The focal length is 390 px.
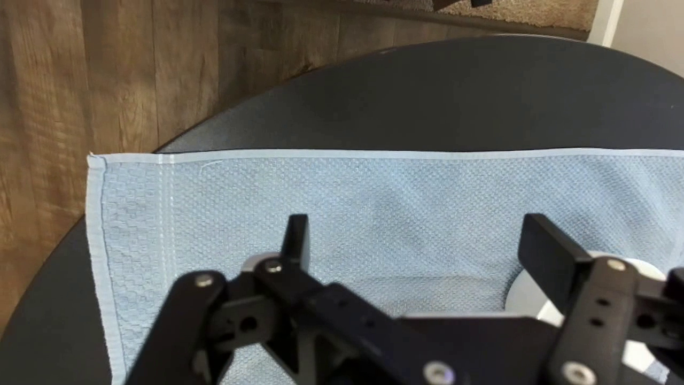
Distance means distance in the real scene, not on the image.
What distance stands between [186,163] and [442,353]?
292mm

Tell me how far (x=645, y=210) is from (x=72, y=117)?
1157 millimetres

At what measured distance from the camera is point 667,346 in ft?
0.37

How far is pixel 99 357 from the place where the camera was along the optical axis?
35.8cm

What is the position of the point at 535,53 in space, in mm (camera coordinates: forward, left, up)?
(350, -170, 125)

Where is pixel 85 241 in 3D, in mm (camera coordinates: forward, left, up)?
(323, 213, -40)

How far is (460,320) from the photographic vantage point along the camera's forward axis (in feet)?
0.31

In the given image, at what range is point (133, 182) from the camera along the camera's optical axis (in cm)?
31.5

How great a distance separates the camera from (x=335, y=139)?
0.34 m

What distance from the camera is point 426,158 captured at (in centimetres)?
36.0

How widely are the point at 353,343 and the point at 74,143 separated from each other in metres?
1.16

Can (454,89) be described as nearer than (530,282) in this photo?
Yes

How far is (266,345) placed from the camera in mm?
116

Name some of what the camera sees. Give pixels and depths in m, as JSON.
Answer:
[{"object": "bowl", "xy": [525, 297], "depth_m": 0.392}]

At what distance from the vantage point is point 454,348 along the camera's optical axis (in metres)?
0.09

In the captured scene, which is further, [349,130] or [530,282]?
[530,282]

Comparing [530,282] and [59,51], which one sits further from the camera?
[59,51]

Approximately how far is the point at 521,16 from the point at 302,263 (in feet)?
3.98
